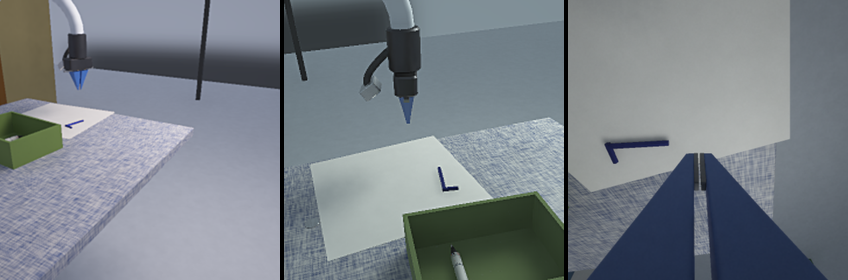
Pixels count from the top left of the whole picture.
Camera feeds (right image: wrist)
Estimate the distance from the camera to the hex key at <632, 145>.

184 mm.

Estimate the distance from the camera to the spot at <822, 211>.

1605 mm.

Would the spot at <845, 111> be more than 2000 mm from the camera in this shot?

No.

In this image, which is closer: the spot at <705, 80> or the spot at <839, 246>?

The spot at <705, 80>.

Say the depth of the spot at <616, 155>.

199 mm.

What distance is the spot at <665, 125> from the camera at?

181 mm.

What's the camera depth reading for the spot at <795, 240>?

1939 mm.

